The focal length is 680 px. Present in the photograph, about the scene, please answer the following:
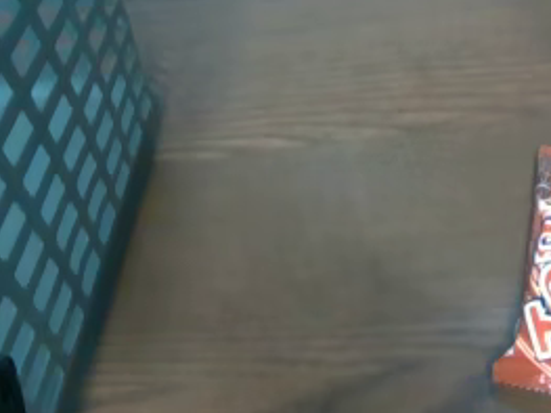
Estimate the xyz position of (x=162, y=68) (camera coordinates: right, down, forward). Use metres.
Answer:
(-0.101, -0.126, 0.618)

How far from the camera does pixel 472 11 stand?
0.576 m

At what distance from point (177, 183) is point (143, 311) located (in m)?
0.108

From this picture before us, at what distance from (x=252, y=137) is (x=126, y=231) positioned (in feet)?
0.404

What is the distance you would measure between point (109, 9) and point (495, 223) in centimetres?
28.5

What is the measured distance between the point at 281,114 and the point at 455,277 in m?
0.203

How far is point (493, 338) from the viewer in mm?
393

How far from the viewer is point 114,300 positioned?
471mm

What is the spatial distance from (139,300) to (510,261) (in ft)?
0.795

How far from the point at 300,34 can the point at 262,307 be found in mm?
276

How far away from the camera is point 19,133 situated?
0.330m

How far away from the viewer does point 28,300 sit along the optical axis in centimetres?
34.6

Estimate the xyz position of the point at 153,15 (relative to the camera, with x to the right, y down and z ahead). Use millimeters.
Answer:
(-120, -190, 675)

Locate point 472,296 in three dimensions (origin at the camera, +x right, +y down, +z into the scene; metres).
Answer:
(0.121, 0.055, 0.412)

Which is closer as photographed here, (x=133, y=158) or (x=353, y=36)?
(x=133, y=158)

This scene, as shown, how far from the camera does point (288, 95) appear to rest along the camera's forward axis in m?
0.561

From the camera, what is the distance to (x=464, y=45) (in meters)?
0.551

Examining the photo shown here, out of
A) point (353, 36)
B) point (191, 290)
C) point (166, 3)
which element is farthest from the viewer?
point (166, 3)

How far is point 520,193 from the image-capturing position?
0.449m

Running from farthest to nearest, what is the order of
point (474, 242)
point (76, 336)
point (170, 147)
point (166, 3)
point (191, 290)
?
1. point (166, 3)
2. point (170, 147)
3. point (191, 290)
4. point (474, 242)
5. point (76, 336)

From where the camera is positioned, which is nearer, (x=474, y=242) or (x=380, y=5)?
(x=474, y=242)

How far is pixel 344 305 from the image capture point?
43.0cm

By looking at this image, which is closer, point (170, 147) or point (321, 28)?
point (170, 147)
